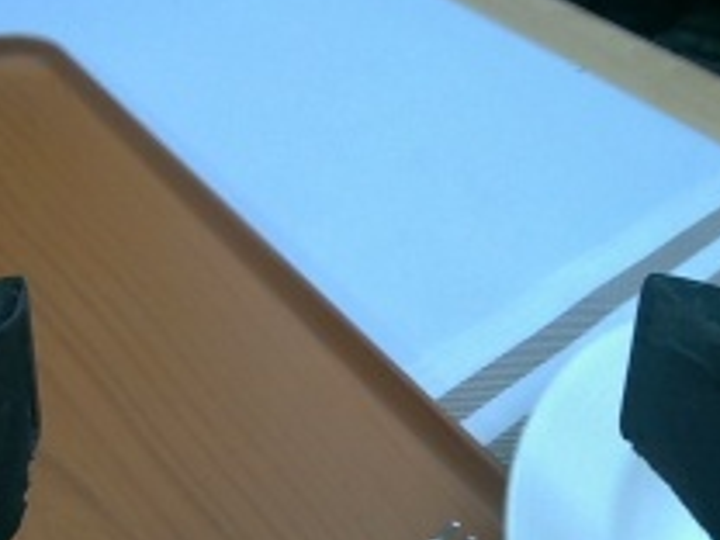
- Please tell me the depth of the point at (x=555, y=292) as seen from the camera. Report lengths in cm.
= 32
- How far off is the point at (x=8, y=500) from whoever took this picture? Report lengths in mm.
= 78
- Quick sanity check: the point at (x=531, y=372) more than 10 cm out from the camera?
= yes
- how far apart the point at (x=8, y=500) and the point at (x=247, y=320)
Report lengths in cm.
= 20
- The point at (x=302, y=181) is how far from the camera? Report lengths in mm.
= 346
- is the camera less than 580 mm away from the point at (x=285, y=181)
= yes
